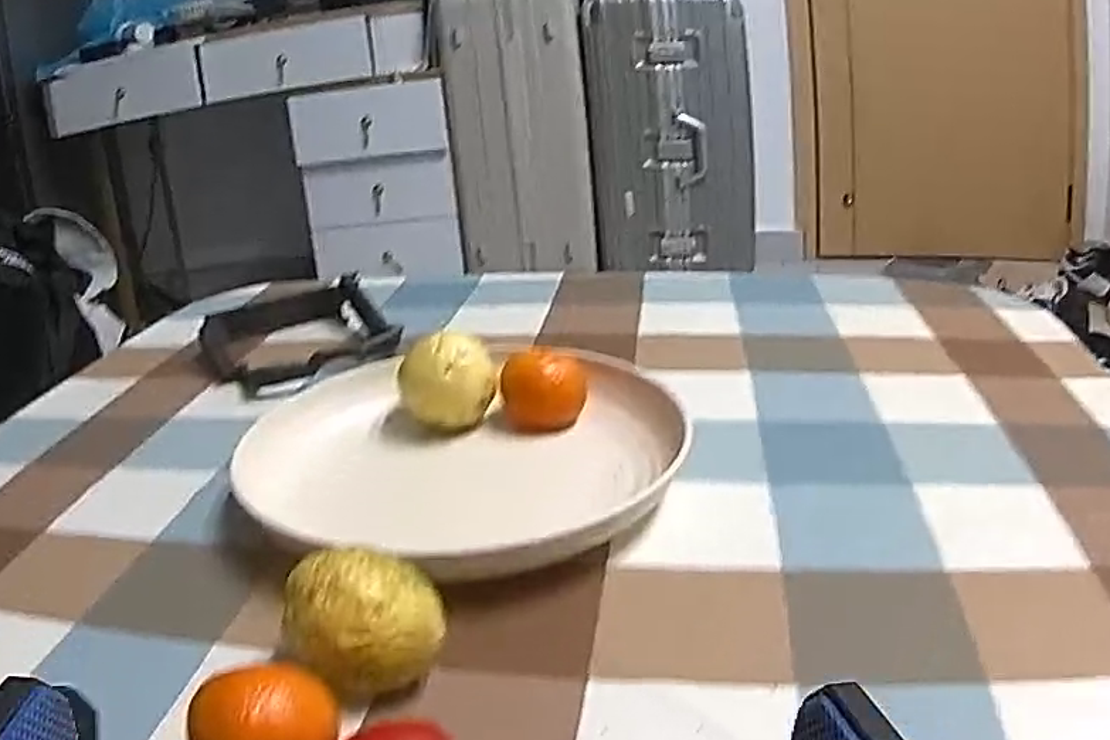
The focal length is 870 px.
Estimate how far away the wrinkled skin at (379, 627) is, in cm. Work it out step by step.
Physical size: about 5.2 cm
Endpoints: (282, 625), (447, 629)
Size in the image = sqrt((447 - 282)^2 + (629 - 625)^2) = 165 px
Depth = focal length * physical size / size in the image = 870 * 5.2 / 165 = 27.4 cm
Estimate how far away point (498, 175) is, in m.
1.98
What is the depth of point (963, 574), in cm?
29.3
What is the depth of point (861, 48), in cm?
233.7
